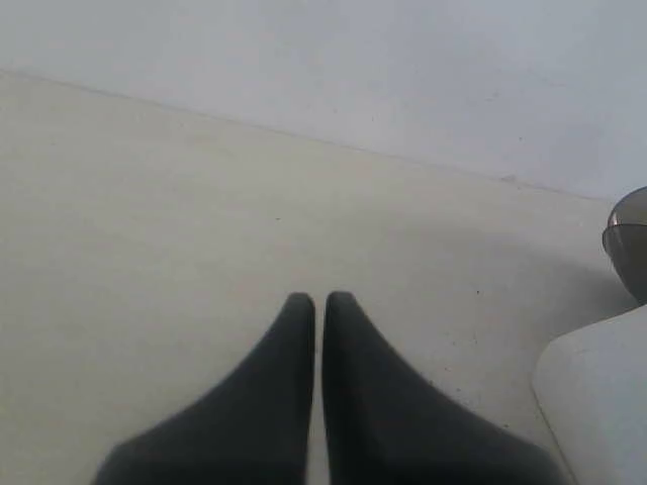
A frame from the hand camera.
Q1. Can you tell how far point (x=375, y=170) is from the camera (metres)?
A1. about 0.668 metres

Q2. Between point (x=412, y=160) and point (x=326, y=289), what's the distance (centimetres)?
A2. about 34.3 centimetres

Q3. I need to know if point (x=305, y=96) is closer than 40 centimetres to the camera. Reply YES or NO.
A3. NO

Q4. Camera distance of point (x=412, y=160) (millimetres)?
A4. about 720 millimetres

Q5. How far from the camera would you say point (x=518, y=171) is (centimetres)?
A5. about 72.6 centimetres

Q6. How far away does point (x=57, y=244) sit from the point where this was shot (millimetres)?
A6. about 405 millimetres

